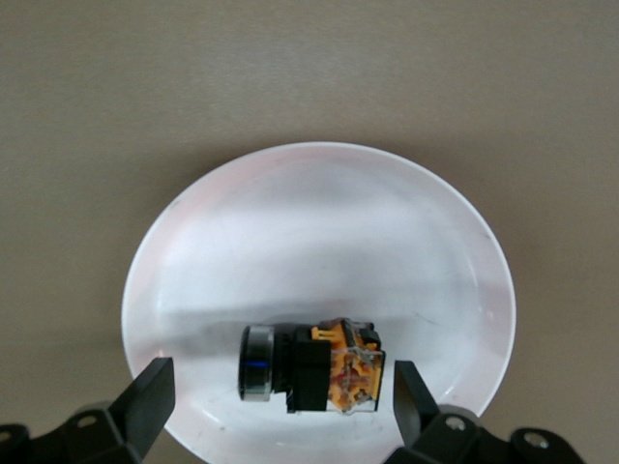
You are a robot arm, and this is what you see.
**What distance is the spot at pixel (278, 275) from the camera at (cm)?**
18.8

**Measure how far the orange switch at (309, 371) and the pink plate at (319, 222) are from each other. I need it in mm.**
69

